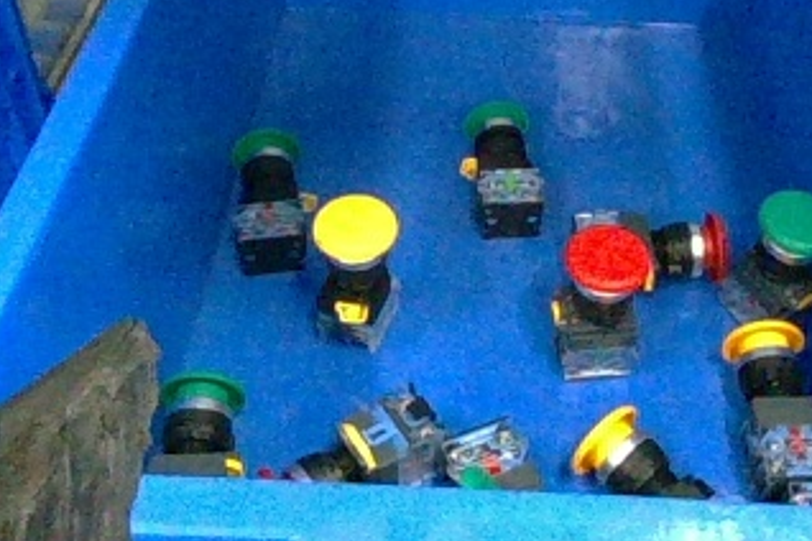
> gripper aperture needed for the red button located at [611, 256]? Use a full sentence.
In reality, the red button located at [611, 256] is 4.1 cm wide.
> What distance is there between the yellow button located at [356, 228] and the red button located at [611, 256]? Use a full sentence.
The distance separating the yellow button located at [356, 228] and the red button located at [611, 256] is roughly 11.8 cm.
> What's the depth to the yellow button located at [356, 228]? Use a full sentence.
Looking through the camera, the yellow button located at [356, 228] is about 47.4 cm away.
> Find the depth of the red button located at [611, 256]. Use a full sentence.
The scene depth at the red button located at [611, 256] is 46.6 cm.
